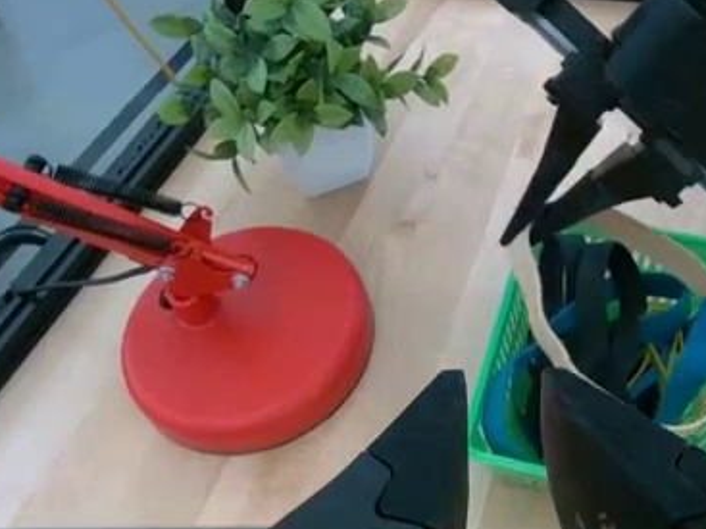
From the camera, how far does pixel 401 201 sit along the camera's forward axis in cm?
44.8

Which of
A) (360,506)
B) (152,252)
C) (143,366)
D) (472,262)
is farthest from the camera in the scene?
(472,262)

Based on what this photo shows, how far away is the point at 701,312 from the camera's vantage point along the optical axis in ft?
0.887

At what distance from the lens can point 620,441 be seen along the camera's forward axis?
72mm

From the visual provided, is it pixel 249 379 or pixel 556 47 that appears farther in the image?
pixel 249 379

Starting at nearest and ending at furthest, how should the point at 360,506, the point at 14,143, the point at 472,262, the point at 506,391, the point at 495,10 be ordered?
the point at 360,506 < the point at 506,391 < the point at 472,262 < the point at 495,10 < the point at 14,143

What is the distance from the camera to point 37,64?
2375mm

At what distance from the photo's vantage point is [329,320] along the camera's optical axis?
36.1 cm

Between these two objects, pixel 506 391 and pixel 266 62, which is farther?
pixel 266 62

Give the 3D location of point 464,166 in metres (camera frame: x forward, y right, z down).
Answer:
(0.458, 0.083, -0.073)

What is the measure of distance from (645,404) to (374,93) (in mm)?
226

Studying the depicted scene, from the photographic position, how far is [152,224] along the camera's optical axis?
324 mm

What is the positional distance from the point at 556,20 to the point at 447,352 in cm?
19.6

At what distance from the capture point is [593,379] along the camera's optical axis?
302 mm

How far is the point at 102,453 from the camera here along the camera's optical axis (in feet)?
1.199

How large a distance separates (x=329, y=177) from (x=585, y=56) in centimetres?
24.7

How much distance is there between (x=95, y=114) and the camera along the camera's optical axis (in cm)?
212.5

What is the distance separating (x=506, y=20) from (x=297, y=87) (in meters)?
0.287

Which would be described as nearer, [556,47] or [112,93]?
[556,47]

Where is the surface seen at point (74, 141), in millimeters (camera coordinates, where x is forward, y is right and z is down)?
(2052, -844, -377)

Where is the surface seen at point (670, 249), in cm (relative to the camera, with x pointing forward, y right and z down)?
(30.3, 16.4, -0.8)

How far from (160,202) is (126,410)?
0.131m

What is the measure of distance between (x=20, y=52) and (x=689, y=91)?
269.5cm
